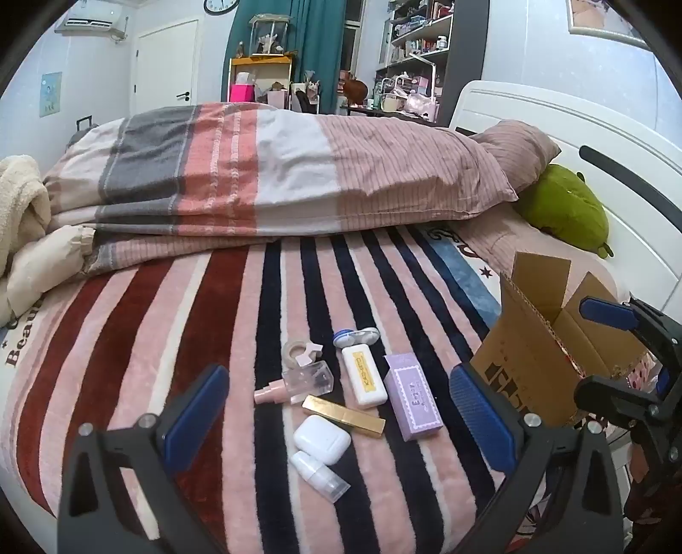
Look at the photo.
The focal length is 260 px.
- larger camera distance the open cardboard box at 550,341 or the folded striped duvet at 277,171: folded striped duvet
- farther target (the pillow at 512,149, the gold bar at 343,416): pillow
- sensor-to-purple box at 412,397 distance (cm): 25.7
- real distance the purple box at 412,397 to the pillow at 512,149 (cm): 63.8
- distance to the yellow label at 363,375 minus distance to the small white bottle at 319,476 (cm): 10.1
- d(the small white bottle at 319,476, the yellow label at 363,375) (cm): 13.1
- point 197,232 / the gold bar at 343,416 distance (cm): 40.8
